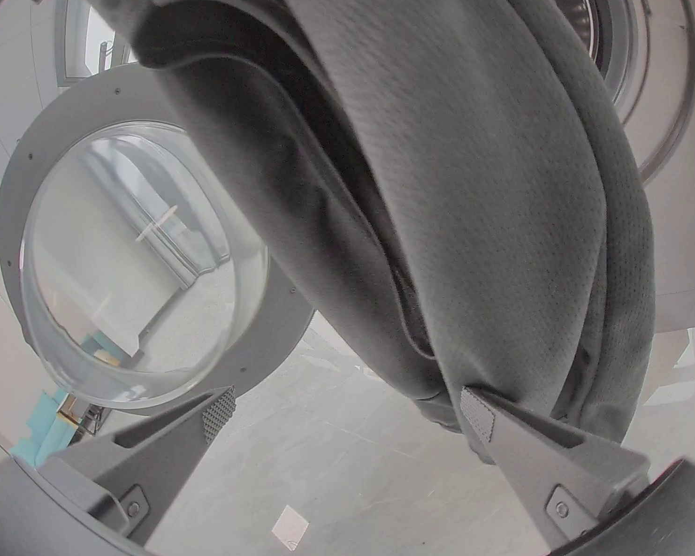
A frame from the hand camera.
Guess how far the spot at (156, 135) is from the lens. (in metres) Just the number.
0.177
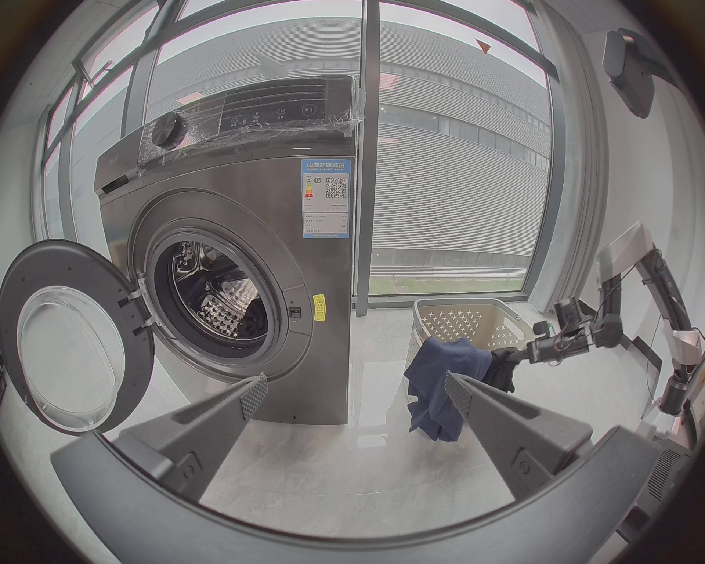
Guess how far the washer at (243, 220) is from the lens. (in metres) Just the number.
0.255
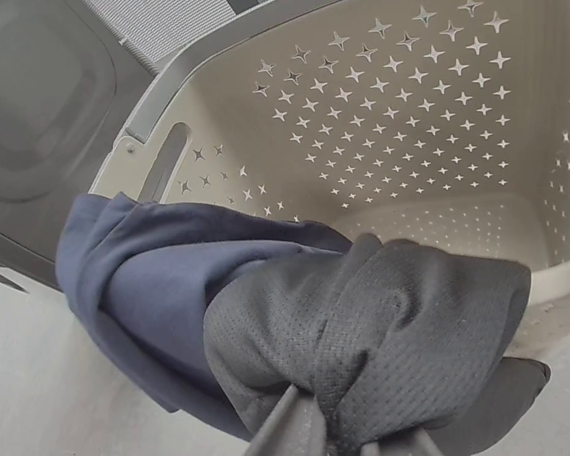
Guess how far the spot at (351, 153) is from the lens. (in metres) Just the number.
0.386
